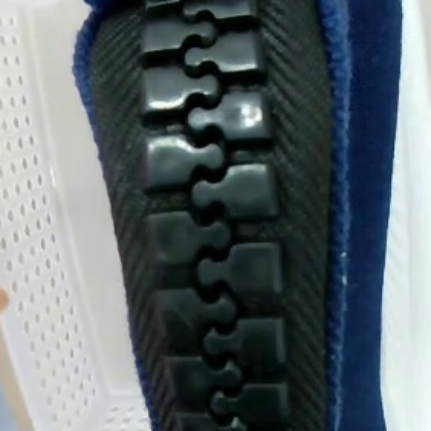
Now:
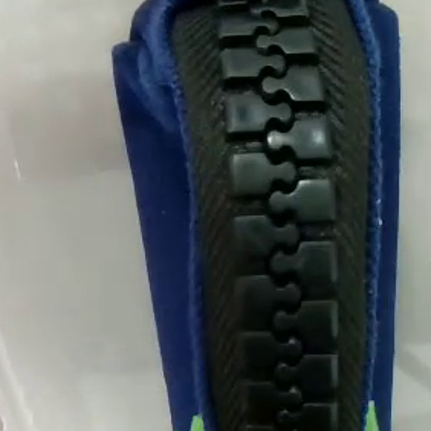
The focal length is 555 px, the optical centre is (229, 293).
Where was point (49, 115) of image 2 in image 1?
hidden
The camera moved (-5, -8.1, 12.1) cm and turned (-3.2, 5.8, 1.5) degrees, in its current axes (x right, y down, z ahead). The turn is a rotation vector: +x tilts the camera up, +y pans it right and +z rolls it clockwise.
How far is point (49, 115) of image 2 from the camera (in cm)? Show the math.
Match in image 1: hidden, so can't triangulate
Depth ~ 15.6 cm
